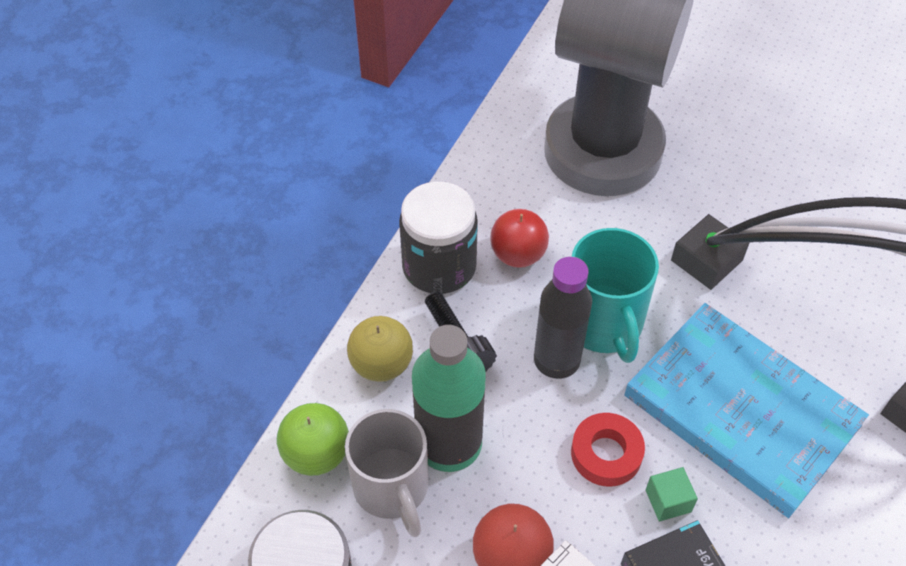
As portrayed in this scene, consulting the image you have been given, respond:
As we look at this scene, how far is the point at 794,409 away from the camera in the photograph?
98.4 cm

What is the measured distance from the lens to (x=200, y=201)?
201.6 centimetres

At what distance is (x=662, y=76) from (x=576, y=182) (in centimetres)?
17.8

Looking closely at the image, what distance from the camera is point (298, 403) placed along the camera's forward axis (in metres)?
1.013

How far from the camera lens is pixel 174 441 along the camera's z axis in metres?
1.729

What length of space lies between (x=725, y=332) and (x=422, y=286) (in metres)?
0.302

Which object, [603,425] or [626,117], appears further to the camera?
[626,117]

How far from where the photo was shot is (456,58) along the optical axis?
2240mm

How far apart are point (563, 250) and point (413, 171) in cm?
97.8

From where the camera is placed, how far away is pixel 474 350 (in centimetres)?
99.2

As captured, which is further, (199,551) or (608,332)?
(608,332)

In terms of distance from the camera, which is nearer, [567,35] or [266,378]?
[567,35]

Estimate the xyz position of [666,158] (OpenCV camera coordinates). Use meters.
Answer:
(0.239, -0.139, 1.190)

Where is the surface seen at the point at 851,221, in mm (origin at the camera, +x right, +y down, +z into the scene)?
(360, -55, 962)

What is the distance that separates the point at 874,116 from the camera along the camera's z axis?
4.028 ft

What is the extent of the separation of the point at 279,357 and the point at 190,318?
0.184 meters

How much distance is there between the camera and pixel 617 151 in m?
1.138
